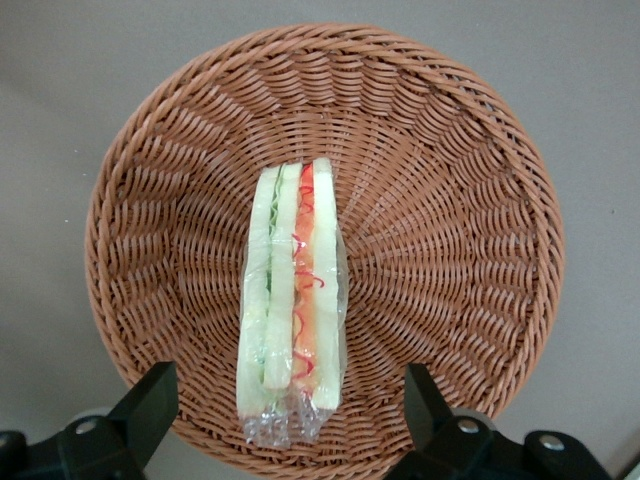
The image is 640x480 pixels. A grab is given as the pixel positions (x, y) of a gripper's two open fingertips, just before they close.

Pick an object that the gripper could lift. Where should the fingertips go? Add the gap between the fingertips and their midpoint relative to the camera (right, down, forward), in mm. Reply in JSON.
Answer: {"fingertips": [[215, 322], [367, 304]], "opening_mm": 79, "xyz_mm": [-16, 35, 198]}

